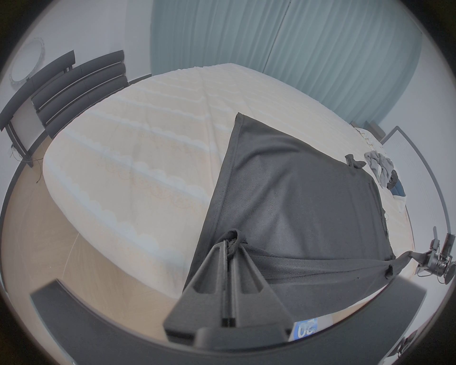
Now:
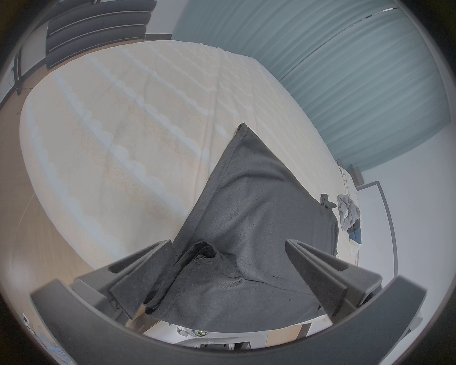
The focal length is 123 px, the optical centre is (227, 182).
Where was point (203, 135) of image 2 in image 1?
[207, 134]
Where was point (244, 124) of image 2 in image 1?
[238, 113]
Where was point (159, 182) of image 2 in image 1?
[178, 179]
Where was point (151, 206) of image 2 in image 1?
[176, 200]
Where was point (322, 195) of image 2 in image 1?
[346, 157]
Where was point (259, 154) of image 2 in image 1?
[263, 134]
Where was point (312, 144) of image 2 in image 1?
[317, 114]
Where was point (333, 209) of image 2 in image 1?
[364, 168]
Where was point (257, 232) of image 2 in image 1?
[286, 201]
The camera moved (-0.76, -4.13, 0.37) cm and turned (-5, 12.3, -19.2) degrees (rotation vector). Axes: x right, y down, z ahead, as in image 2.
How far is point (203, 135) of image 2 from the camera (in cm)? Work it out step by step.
In image 1: (207, 134)
Lens distortion: small
Corrected for the turn = (207, 134) rotated by (5, -12.3, 19.2) degrees = (198, 110)
Shift in y = 110 - 135 = -25 px
Pixels from centre = 110 - 182 = -72 px
Depth = (focal length * move down - pixels from centre * move ahead) / shift = (123 * (-4.13) - (-72) * 0.37) / (-25) = (-507.99 - (-26.64)) / (-25) = -481.35 / (-25) = 19.3 cm
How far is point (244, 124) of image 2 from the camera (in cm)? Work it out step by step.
In image 1: (238, 113)
Lens distortion: too large to triangulate
Depth by eye: about 23.3 cm
